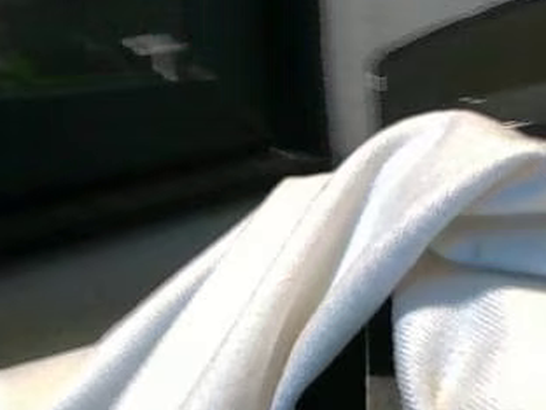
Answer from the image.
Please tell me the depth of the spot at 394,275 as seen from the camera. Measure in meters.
Its depth is about 0.070 m.

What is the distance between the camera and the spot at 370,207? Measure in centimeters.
Somewhere near 7.5 cm.

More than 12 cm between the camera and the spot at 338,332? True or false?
false

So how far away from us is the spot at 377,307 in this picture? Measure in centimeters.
That's 7.0 cm.

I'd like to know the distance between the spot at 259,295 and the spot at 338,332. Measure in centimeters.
Best guess: 1.0 cm.

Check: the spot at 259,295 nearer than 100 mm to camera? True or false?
true

